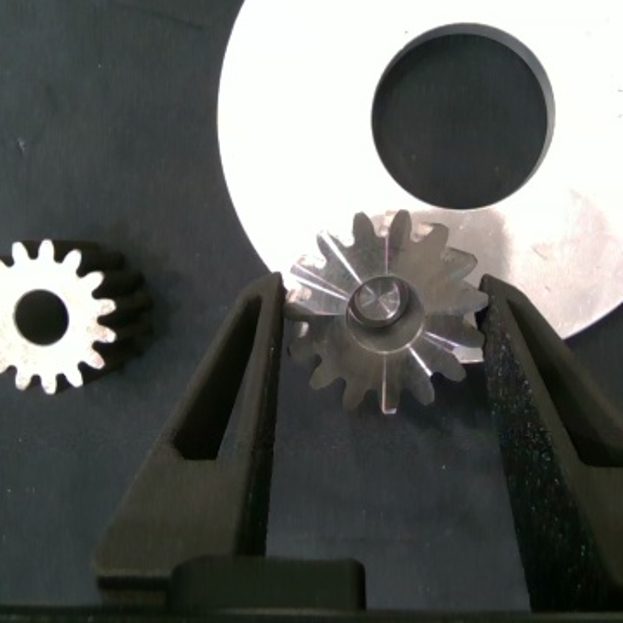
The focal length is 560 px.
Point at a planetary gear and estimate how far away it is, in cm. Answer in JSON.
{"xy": [45, 319], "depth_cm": 15.8}
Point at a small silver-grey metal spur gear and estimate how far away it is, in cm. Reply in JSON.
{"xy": [385, 301], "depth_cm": 12.1}
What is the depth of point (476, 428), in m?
0.173
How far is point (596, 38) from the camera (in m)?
0.151
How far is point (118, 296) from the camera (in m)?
0.159
